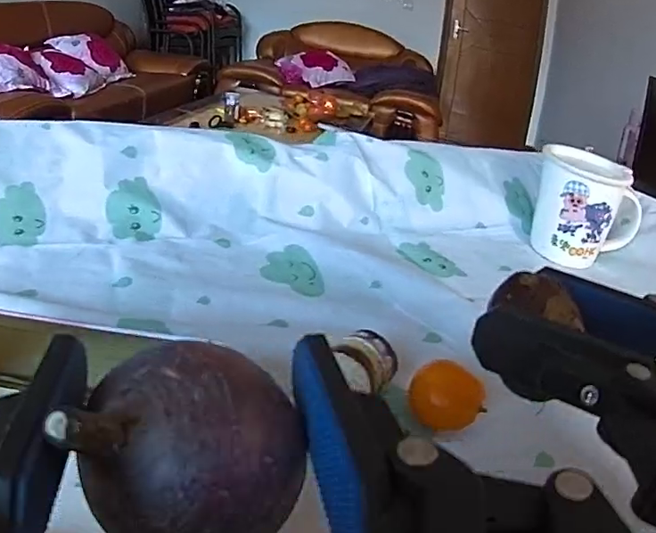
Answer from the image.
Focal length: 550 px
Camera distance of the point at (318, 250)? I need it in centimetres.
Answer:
42.1
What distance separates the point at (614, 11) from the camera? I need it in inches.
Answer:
113.8
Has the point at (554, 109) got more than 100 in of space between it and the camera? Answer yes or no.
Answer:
yes
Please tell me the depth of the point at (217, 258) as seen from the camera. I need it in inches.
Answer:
15.5
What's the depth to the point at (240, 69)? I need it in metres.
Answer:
3.482
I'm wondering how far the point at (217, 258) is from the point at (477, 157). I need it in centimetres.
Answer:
32.9
